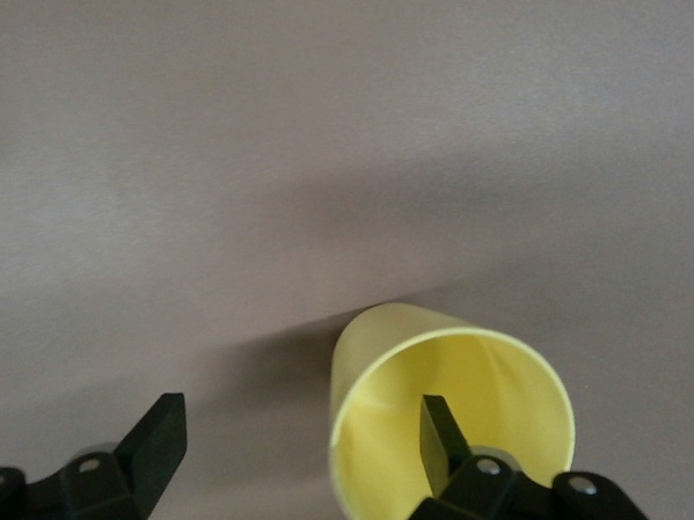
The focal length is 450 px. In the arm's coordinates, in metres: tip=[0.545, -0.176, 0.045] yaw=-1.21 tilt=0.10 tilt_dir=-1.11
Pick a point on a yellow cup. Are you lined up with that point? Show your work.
Yellow cup: pixel (472, 372)
Going straight down, the gripper lands at: (298, 379)
Gap right in the image ≈ 0.076 m
Gap up in the image ≈ 0.007 m
Image right, in the arm's axes = (cos(yaw), sin(yaw)) = (cos(-1.21), sin(-1.21)) = (0.353, -0.936)
Image up, in the arm's axes = (-sin(yaw), cos(yaw)) = (0.936, 0.353)
Move = gap right × image right + gap up × image up = 0.076 × (0.353, -0.936) + 0.007 × (0.936, 0.353) = (0.033, -0.069) m
Goal = tip + move = (0.545, -0.176) + (0.033, -0.069) = (0.578, -0.245) m
Distance to move = √(0.033² + (-0.069)²) = 0.076 m
Lined up (within 0.02 m)? 0.076 ≥ 0.02, so no
